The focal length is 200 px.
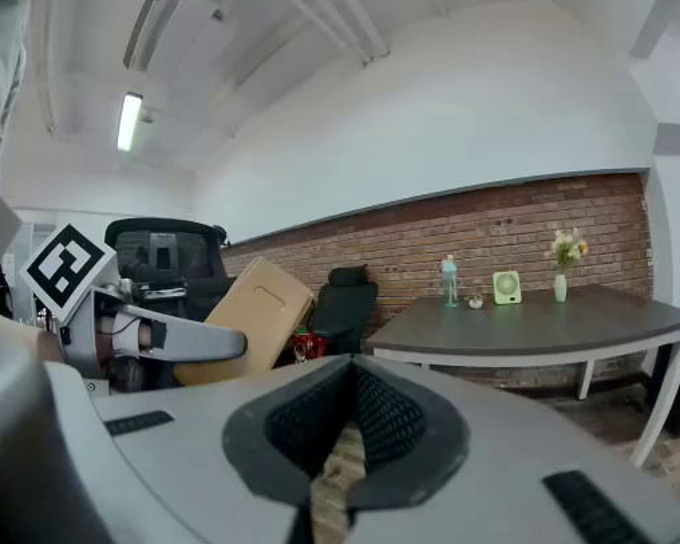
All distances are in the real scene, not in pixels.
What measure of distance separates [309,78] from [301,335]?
246.8 centimetres

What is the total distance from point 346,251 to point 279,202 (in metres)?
0.864

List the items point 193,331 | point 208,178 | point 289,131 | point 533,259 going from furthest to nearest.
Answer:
point 208,178
point 289,131
point 533,259
point 193,331

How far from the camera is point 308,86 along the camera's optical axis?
1.636 meters

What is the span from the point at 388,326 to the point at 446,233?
2.617ft

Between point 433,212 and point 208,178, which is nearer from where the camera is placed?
point 433,212

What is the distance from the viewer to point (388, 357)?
65.5 cm

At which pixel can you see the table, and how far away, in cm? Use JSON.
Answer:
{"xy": [532, 316], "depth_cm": 58.4}

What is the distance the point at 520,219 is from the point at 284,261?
6.728 ft

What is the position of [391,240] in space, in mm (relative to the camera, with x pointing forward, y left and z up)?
(1434, -376, 230)

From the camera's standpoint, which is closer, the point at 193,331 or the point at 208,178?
the point at 193,331

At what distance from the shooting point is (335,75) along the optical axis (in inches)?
57.06

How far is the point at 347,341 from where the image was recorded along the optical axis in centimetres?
124.1

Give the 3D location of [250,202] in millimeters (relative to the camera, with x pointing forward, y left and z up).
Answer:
(2194, 1045, 787)

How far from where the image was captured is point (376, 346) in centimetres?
66.7

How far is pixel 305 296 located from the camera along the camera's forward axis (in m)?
0.225

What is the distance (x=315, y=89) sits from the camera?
1.590m

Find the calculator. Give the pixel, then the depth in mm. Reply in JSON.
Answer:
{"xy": [506, 288], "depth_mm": 829}

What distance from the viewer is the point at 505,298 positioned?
32.42 inches
